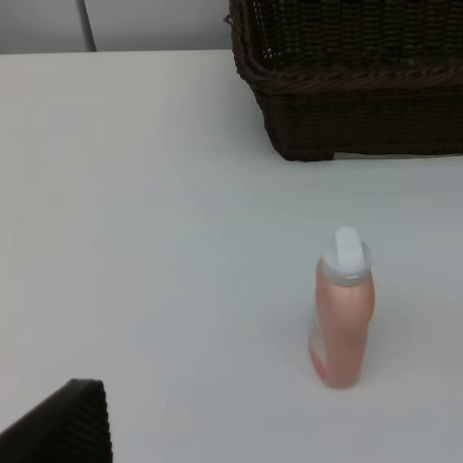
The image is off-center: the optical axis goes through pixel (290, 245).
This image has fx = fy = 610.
Report the vector from the camera to the pink bottle as three numbers in millimeters, with axes x right, y down, z forward. (31, 40, 342)
